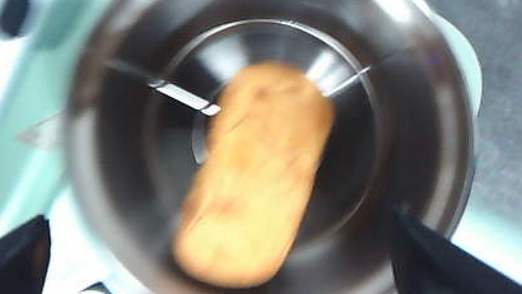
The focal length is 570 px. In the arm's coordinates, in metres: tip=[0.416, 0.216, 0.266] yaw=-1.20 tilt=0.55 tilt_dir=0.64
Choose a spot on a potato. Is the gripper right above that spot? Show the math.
Potato: at (257, 175)
Spot straight below the gripper: (258, 213)
Gap right in the image ~ -0.001 m
Gap up in the image ~ 0.014 m
Image right, in the arm's axes = (cos(yaw), sin(yaw)) = (cos(-1.20), sin(-1.20)) = (0.362, -0.932)
Image up, in the arm's axes = (-sin(yaw), cos(yaw)) = (0.932, 0.362)
Move = gap right * image right + gap up * image up = -0.001 * (0.362, -0.932) + 0.014 * (0.932, 0.362) = (0.013, 0.006) m
Target = tip + move = (0.416, 0.216) + (0.013, 0.006) = (0.429, 0.222) m
Distance to move = sqrt(0.013**2 + 0.006**2) = 0.014 m
Lined up (within 0.02 m)? 0.014 < 0.02, so yes
